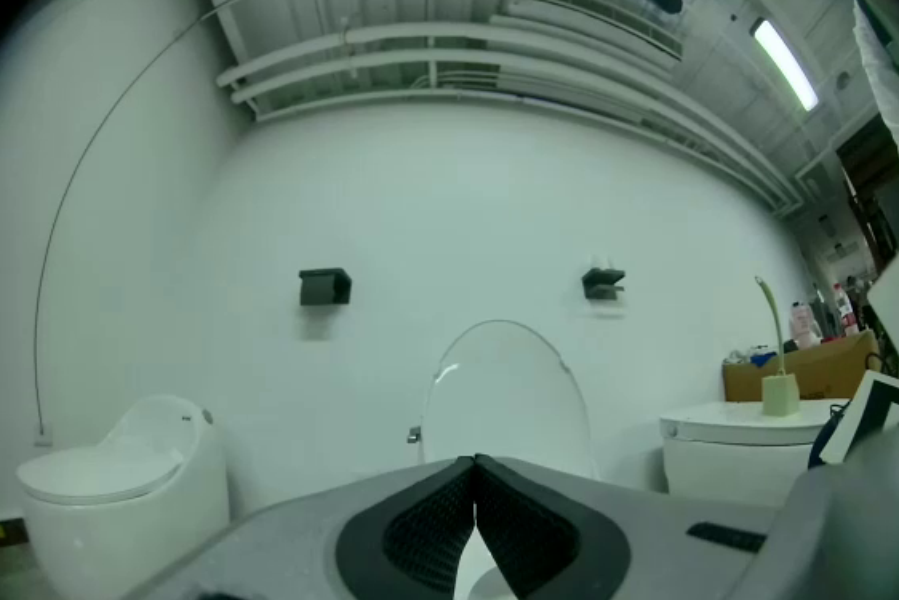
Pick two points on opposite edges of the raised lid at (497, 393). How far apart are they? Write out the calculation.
Physical span ≈ 34.6 cm
Edges: (429, 387), (584, 402)
Span in pixels = √((584 − 429)² + (402 − 387)²) = 156 px
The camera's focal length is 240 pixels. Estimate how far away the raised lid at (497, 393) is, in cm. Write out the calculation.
Distance from the camera = focal length × physical span ÷ span in pixels = 240 × 34.6 ÷ 156 = 53.2 cm
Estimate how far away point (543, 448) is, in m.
0.469
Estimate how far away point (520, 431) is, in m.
0.485
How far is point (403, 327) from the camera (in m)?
0.863
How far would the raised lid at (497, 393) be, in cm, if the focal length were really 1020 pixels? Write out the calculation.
Distance from the camera = focal length × physical span ÷ span in pixels = 1020 × 34.6 ÷ 156 = 226.2 cm
